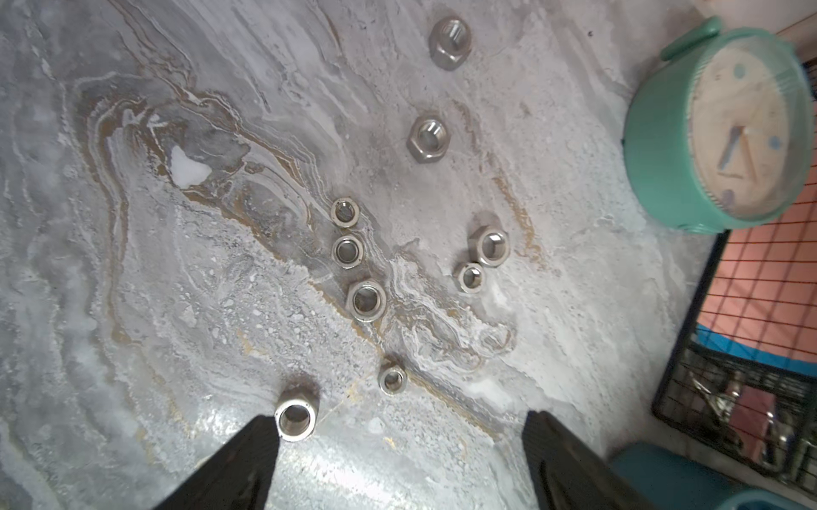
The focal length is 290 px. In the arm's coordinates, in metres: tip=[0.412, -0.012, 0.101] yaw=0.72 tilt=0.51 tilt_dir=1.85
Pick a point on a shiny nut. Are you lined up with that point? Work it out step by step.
Shiny nut: pixel (296, 409)
Going straight down, the gripper lands at: (369, 345)
Offset right in the image ≈ -0.043 m
Offset up in the image ≈ -0.033 m
Image right, in the arm's axes = (cos(yaw), sin(yaw)) = (cos(0.72), sin(0.72)) = (0.752, 0.659)
Image up, in the arm's axes = (-sin(yaw), cos(yaw)) = (-0.659, 0.752)
Move = offset right × image right + offset up × image up = -0.043 × (0.752, 0.659) + (-0.033) × (-0.659, 0.752) = (-0.011, -0.053) m
Target = tip + move = (0.412, -0.012) + (-0.011, -0.053) = (0.401, -0.065) m
Distance to move = √((-0.011)² + (-0.053)²) = 0.054 m
Lined up (within 0.02 m)? 0.054 ≥ 0.02, so no
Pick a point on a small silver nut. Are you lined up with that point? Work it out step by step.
Small silver nut: pixel (449, 39)
Going straight down, the gripper lands at: (369, 345)
Offset right in the image ≈ 0.049 m
Offset up in the image ≈ 0.175 m
Image right, in the arm's axes = (cos(yaw), sin(yaw)) = (cos(0.72), sin(0.72)) = (0.752, 0.659)
Image up, in the arm's axes = (-sin(yaw), cos(yaw)) = (-0.659, 0.752)
Move = offset right × image right + offset up × image up = 0.049 × (0.752, 0.659) + 0.175 × (-0.659, 0.752) = (-0.078, 0.164) m
Target = tip + move = (0.412, -0.012) + (-0.078, 0.164) = (0.334, 0.152) m
Distance to move = √((-0.078)² + 0.164²) = 0.182 m
Lined up (within 0.02 m)? 0.182 ≥ 0.02, so no
